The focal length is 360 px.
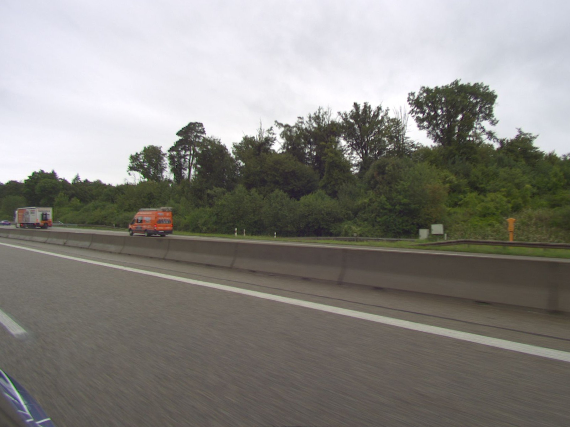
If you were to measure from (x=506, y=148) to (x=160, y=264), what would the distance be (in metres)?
76.3

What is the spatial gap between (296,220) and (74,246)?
3186 centimetres

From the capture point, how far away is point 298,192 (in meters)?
71.4

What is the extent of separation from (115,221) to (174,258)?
6761 cm

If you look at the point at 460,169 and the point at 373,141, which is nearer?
the point at 460,169

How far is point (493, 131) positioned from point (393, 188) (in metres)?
49.9

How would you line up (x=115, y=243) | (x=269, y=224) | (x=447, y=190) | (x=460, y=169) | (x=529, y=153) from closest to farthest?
(x=115, y=243), (x=447, y=190), (x=269, y=224), (x=460, y=169), (x=529, y=153)

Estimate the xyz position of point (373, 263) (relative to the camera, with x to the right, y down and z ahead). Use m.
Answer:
(1.94, 1.05, 7.70)

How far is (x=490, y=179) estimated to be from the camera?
5643 cm

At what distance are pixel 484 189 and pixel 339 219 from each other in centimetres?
2559

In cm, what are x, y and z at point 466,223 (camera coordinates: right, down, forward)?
(2239, 128, 4307)

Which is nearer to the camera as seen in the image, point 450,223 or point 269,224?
point 450,223

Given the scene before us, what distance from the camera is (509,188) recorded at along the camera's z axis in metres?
46.2

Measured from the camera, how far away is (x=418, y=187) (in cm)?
4214

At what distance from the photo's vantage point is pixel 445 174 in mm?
56471

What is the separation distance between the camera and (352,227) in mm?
45008

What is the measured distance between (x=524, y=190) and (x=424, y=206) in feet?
48.9

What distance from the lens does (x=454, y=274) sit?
653 centimetres

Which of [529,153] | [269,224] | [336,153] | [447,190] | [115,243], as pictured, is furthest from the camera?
[529,153]

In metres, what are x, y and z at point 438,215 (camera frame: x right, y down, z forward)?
(18.28, 0.23, 41.60)

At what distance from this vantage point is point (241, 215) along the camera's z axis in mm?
55145

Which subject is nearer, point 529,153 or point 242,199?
point 242,199

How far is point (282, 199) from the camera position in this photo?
171 ft
